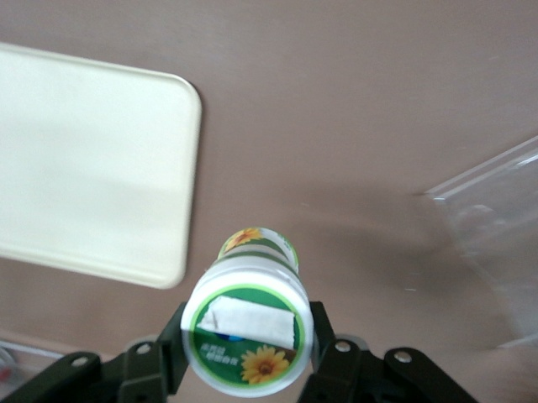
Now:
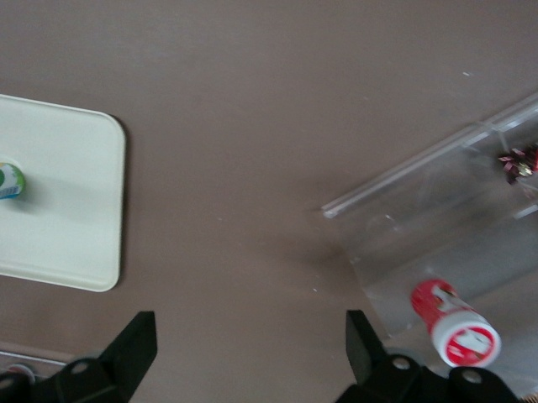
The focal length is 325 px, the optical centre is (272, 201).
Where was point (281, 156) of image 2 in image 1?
[384, 130]
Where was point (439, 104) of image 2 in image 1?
out of view
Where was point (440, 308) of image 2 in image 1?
out of view
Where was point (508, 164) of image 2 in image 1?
out of view
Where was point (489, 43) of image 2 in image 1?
out of view
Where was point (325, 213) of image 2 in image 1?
[433, 198]
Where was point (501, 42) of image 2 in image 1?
out of view
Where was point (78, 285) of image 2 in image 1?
[136, 280]
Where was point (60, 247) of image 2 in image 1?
[118, 235]
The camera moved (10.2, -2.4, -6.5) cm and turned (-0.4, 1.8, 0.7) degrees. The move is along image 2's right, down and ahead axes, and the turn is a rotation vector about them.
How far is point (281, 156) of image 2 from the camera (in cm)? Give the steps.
Match in image 1: (384, 130)
Lens distortion: small
Without the rotation = (384, 130) rotated by (0.4, -1.8, -0.7) degrees = (372, 127)
Shift in x = 372 - 281 = 91 px
Pixels from centre = 372 - 272 = 100 px
Depth = (focal length * move right - pixels from centre * move ahead) / shift = (325 * 10.2 - 100 * (-6.5)) / 91 = (3315 - (-650)) / 91 = 3965 / 91 = 43.6 cm
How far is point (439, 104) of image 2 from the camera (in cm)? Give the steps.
Match in image 1: out of view, so can't triangulate
Depth by eye ~ 40.4 cm
